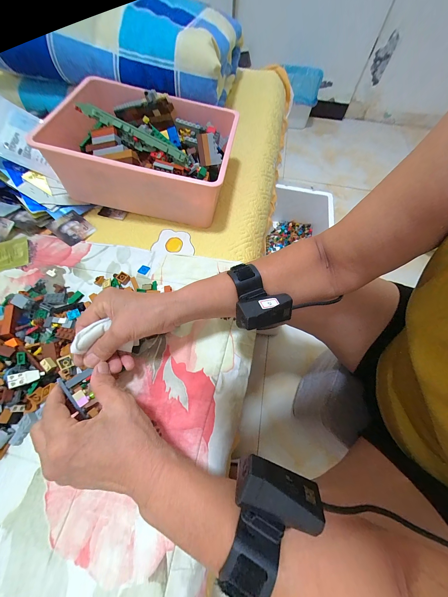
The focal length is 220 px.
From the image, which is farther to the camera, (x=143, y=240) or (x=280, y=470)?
(x=143, y=240)

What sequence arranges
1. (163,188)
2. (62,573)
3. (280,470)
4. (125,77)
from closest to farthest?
(280,470), (62,573), (163,188), (125,77)

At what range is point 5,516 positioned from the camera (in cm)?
23.8

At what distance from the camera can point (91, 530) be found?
232 mm

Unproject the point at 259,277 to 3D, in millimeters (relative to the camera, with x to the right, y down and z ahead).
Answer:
(45, -27, 279)

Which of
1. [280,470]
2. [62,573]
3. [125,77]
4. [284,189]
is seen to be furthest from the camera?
[284,189]

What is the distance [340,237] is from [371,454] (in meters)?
0.347

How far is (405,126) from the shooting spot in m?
1.487

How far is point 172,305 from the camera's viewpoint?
25.0 cm

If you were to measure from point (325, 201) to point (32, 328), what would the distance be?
3.319ft

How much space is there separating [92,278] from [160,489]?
320mm

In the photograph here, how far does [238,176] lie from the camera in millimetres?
513

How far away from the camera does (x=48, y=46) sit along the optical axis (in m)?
0.434

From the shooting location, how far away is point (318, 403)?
500 millimetres

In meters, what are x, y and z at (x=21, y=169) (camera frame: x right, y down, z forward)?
(-0.377, -0.241, 0.409)

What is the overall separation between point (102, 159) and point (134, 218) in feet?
0.387

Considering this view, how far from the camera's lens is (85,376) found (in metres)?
0.246

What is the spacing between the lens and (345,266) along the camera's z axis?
0.275 meters

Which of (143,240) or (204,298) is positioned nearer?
(204,298)

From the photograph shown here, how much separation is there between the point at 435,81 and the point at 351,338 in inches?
79.23

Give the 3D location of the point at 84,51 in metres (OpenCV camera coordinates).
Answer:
(-0.267, -0.472, 0.419)

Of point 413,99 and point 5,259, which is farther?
point 413,99

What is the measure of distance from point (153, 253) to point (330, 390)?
480 millimetres
